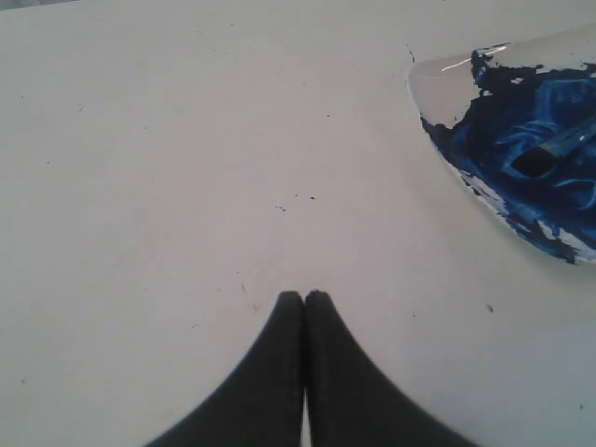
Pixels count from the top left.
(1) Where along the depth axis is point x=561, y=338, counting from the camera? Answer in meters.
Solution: ~0.238 meters
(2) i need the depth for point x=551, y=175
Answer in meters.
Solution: ~0.307 meters
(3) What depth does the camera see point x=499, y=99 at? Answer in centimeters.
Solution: ~36.9 centimeters
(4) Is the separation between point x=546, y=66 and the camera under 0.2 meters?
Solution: nope
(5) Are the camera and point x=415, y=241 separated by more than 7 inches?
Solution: yep
